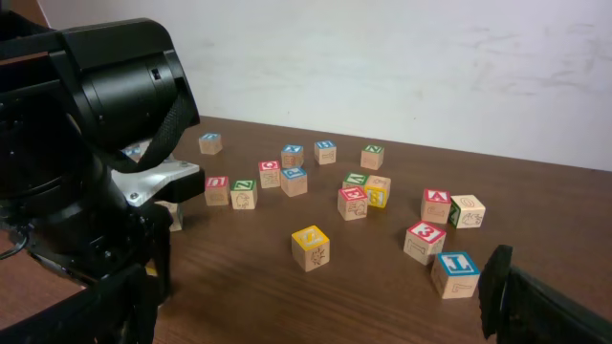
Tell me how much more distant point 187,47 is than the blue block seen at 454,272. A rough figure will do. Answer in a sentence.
Point 187,47 is farther by 43 cm.
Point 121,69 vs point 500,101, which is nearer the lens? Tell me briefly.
point 121,69
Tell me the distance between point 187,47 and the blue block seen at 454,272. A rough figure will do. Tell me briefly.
Around 70 cm.
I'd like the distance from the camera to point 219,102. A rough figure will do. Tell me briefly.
Somewhere near 75 cm.
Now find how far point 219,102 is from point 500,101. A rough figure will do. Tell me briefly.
Around 58 cm.
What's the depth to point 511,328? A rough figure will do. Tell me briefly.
About 8 cm from the camera.
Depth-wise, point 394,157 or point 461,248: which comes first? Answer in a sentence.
Point 461,248 is nearer the lens.
